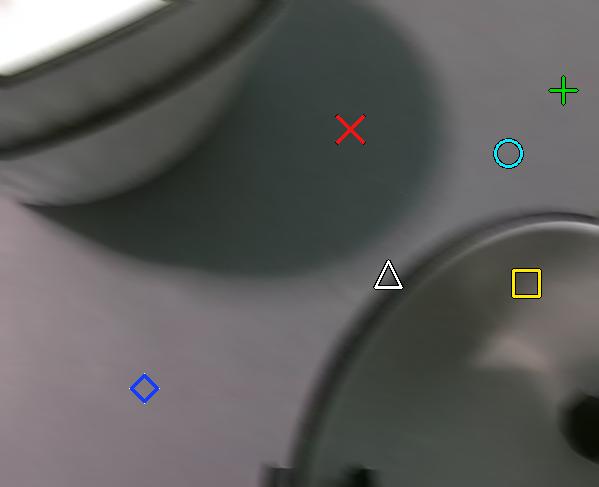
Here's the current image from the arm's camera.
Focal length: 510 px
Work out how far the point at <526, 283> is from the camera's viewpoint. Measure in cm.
11.0 cm

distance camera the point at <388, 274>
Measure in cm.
14.5 cm

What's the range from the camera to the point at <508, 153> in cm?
16.3 cm

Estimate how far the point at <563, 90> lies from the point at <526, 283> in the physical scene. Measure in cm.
11.1 cm

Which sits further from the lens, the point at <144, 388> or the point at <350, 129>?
The point at <350, 129>

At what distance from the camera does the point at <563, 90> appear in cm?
17.6 cm

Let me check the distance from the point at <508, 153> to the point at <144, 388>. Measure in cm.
13.9 cm

